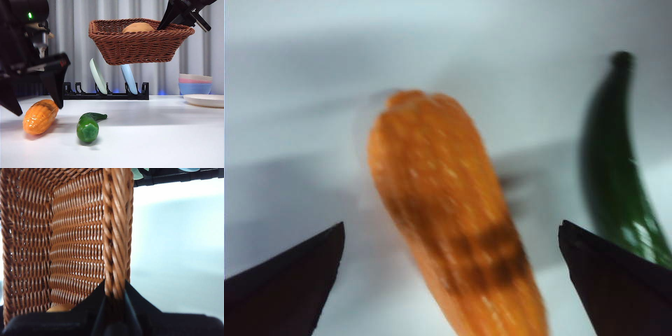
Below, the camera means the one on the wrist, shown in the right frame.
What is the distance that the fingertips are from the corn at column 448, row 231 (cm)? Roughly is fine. 1
